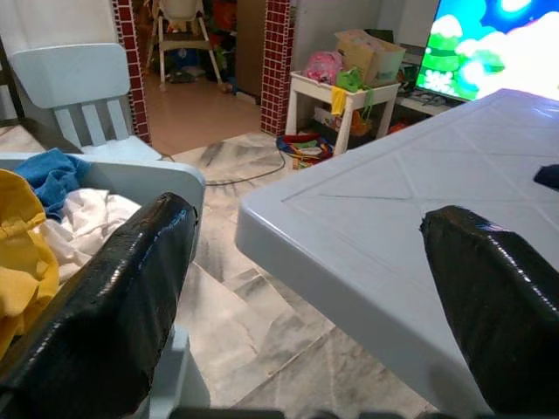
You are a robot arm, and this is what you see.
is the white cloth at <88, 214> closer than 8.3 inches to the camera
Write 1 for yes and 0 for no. 0
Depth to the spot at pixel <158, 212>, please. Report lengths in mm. Approx. 83 millimeters
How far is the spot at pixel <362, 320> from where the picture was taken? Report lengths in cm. Approx. 21 centimeters
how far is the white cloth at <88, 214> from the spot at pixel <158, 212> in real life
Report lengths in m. Approx. 0.41 meters
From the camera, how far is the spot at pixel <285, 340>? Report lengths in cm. Approx. 104 centimeters
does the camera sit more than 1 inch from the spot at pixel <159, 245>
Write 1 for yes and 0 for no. 1
